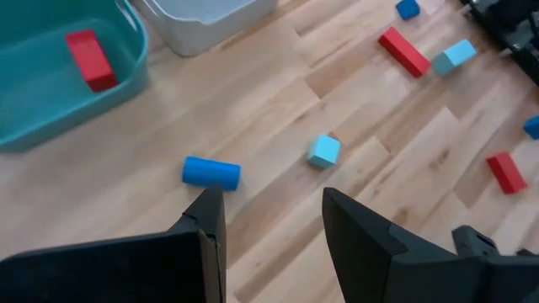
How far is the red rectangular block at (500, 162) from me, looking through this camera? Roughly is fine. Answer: Maybe 41 cm.
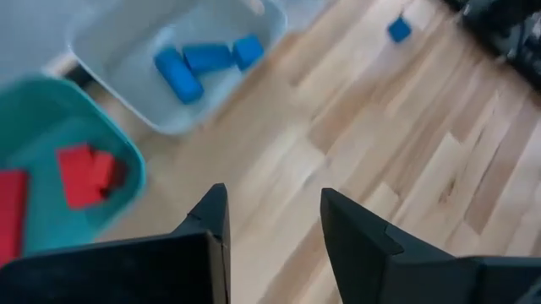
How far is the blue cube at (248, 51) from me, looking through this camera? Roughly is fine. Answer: Maybe 34 cm.
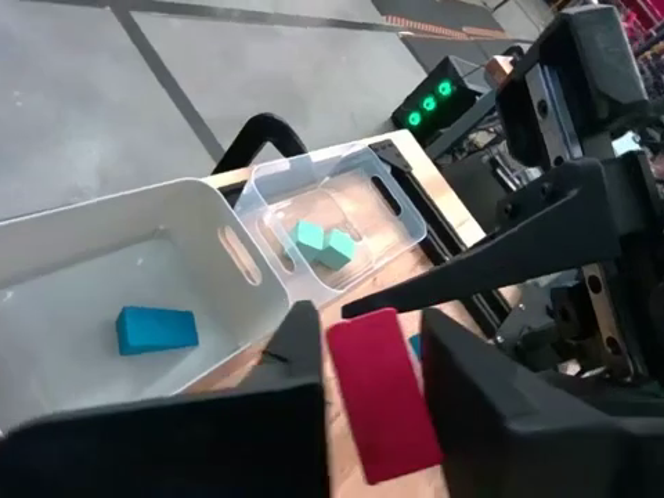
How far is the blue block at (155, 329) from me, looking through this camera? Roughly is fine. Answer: Maybe 34 cm.
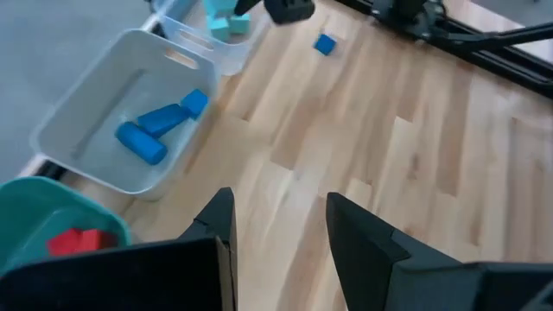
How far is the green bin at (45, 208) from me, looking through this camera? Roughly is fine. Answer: Maybe 33 cm.
